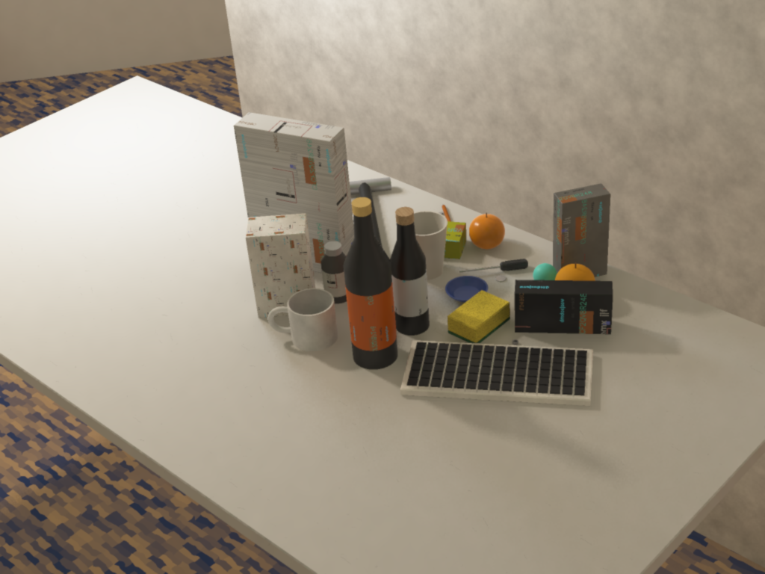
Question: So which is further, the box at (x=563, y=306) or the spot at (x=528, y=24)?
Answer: the spot at (x=528, y=24)

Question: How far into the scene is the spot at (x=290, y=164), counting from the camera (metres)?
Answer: approx. 2.13 m

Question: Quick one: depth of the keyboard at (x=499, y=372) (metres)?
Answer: approx. 1.94 m

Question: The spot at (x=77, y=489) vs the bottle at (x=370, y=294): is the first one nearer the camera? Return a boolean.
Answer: false

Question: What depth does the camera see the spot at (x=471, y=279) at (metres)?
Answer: approx. 2.17 m

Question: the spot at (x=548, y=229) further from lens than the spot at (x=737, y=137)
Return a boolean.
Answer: true

